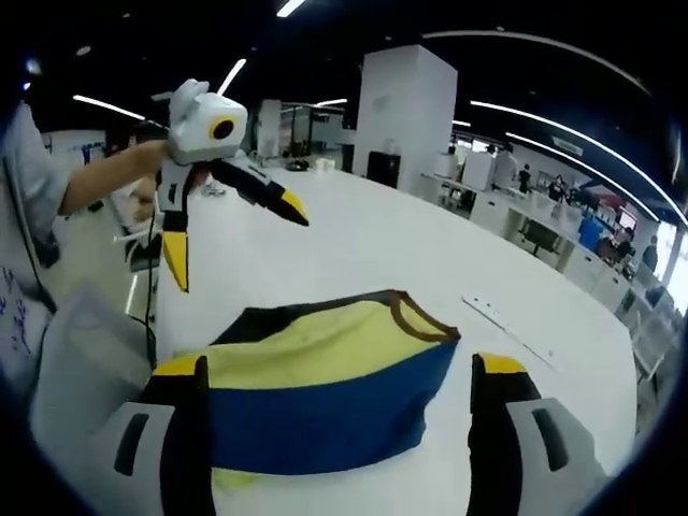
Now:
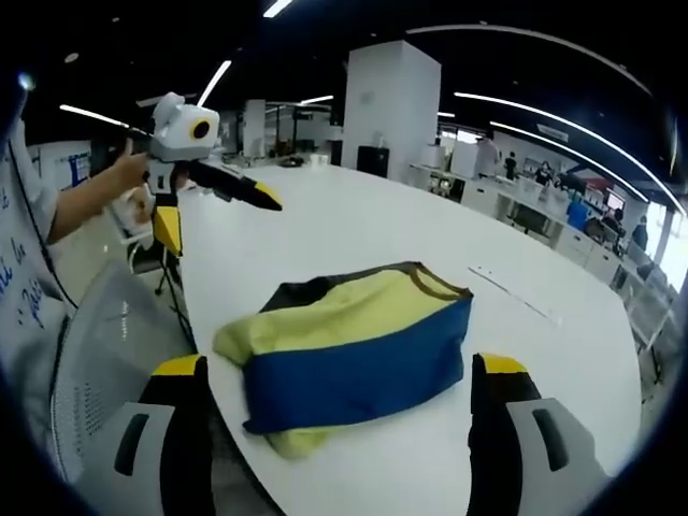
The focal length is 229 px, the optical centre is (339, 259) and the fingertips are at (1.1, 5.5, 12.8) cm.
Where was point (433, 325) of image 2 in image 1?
[408, 371]
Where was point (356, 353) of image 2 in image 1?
[315, 397]
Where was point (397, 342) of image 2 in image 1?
[365, 387]
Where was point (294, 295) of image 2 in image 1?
[255, 322]
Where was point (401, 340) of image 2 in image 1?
[370, 385]
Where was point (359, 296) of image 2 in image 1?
[325, 331]
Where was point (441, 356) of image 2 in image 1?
[405, 412]
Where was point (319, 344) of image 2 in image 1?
[273, 384]
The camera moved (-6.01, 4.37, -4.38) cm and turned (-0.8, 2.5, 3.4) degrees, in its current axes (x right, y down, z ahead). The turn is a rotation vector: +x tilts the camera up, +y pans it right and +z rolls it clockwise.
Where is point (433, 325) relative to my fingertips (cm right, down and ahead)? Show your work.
Match in image 1: (408, 371)
Lens distortion: too large to triangulate
Estimated depth ~ 32.7 cm
Right of the camera ~ 14.8 cm
Down from the camera ~ 10.4 cm
From the fingertips = (right, down, depth) - fingertips = (14.8, 10.4, 32.7) - (1.1, 5.5, 12.8) = (13.7, 4.9, 19.9) cm
Is that point where the fingertips would close? no
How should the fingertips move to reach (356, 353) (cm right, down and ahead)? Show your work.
Match in image 1: (315, 397)
Lens distortion: too large to triangulate
Estimated depth ~ 27.7 cm
Right of the camera ~ 2.1 cm
Down from the camera ~ 12.2 cm
From the fingertips = (right, down, depth) - fingertips = (2.1, 12.2, 27.7) - (1.1, 5.5, 12.8) = (1.0, 6.7, 14.9) cm
Is that point where the fingertips would close? no
